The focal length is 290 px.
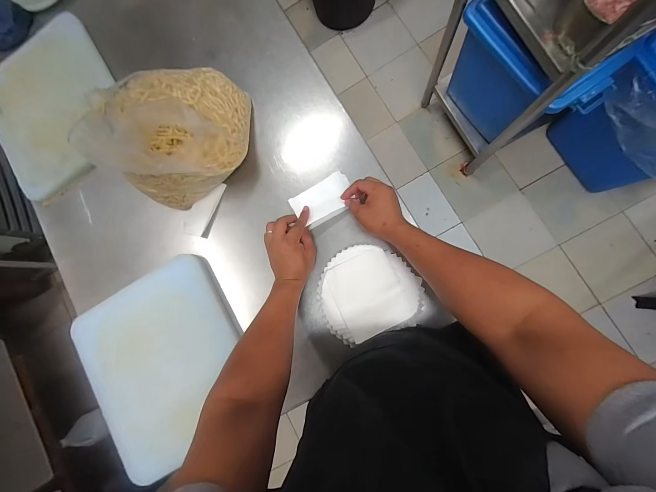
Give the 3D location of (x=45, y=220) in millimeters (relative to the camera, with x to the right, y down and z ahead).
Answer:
(-704, -64, 725)

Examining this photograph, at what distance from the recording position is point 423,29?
148.5 cm

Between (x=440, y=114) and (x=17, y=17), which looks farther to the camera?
(x=440, y=114)

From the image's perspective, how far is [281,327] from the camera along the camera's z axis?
46.6cm

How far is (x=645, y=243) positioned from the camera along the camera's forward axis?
1.274 metres

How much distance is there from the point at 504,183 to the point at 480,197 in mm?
129

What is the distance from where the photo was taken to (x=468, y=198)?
138.8 cm

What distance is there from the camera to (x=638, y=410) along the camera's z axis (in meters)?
0.203

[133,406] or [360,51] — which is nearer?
[133,406]

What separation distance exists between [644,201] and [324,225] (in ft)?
5.325

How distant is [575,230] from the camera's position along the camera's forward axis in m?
1.310

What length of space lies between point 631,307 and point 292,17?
2.151 m

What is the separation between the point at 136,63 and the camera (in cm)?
71.3

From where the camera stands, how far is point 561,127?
52.32 inches

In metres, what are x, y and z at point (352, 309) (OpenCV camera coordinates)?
(0.048, 0.123, 0.560)

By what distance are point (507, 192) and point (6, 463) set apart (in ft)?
7.195

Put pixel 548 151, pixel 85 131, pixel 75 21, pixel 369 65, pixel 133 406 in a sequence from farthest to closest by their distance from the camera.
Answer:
1. pixel 369 65
2. pixel 548 151
3. pixel 75 21
4. pixel 133 406
5. pixel 85 131

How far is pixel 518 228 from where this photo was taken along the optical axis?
1347mm

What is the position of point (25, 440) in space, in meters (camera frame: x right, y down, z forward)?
(-1.074, 0.690, 1.031)

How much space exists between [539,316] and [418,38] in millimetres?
1661

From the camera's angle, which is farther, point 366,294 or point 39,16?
point 39,16

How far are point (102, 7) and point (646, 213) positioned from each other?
219.5 cm

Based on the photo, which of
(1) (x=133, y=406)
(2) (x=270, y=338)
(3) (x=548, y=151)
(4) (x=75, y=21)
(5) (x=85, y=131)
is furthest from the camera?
(3) (x=548, y=151)
